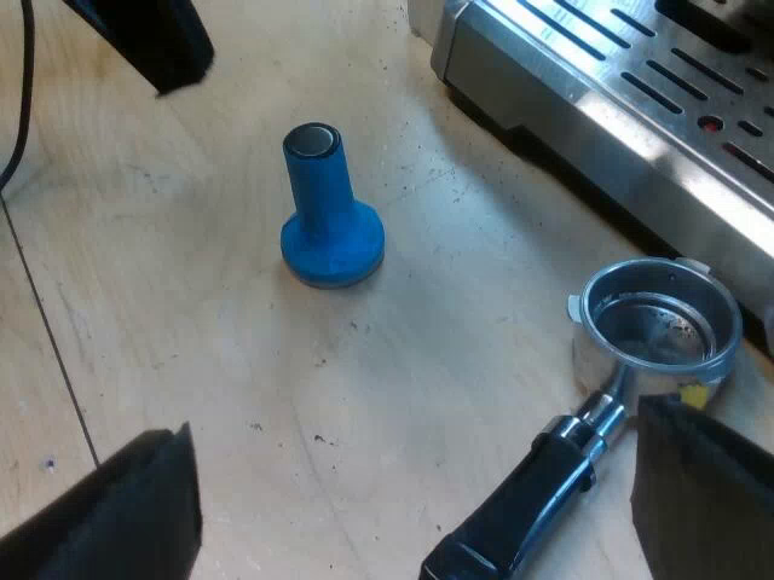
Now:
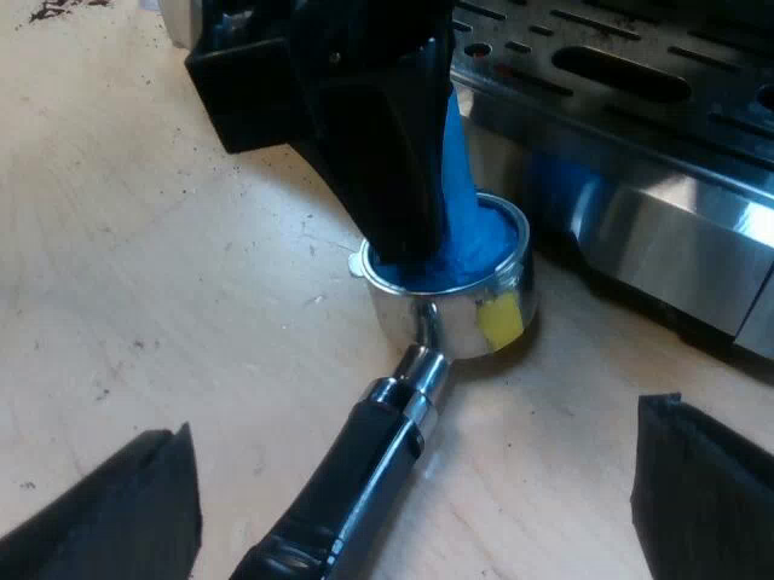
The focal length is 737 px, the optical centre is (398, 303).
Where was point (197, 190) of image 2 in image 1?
[416, 188]
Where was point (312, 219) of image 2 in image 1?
[515, 240]
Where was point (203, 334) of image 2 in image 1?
[406, 328]
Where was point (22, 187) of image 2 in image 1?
[269, 154]
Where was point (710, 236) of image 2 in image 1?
out of view
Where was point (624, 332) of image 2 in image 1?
out of view
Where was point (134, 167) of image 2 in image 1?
[365, 153]
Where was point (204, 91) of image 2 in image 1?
moved
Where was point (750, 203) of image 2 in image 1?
out of view
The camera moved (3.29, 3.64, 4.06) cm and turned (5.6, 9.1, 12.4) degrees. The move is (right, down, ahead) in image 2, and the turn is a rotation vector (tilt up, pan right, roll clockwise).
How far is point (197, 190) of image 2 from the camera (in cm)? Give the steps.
Match in image 1: (416, 188)
Lens distortion: small
Corrected for the turn = (416, 188) rotated by (-5.6, -9.1, -12.4) degrees = (282, 271)
Shift in x = 282 - 197 = 85 px
Pixels from centre = 282 - 398 = -116 px
Depth = (focal length × move right - pixels from centre × move ahead) / shift = (737 × 3.29 - (-116) × 4.06) / 85 = (2424.73 - (-470.96)) / 85 = 2895.69 / 85 = 34.1 cm
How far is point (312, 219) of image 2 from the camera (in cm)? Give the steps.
Match in image 1: (515, 240)
Lens distortion: small
Corrected for the turn = (515, 240) rotated by (-5.6, -9.1, -12.4) degrees = (389, 301)
Shift in y = 301 - 219 = 82 px
Pixels from centre = 301 - 303 = -2 px
Depth = (focal length × move down - pixels from centre × move ahead) / shift = (737 × 3.64 - (-2) × 4.06) / 82 = (2682.68 - (-8.12)) / 82 = 2690.8 / 82 = 32.8 cm
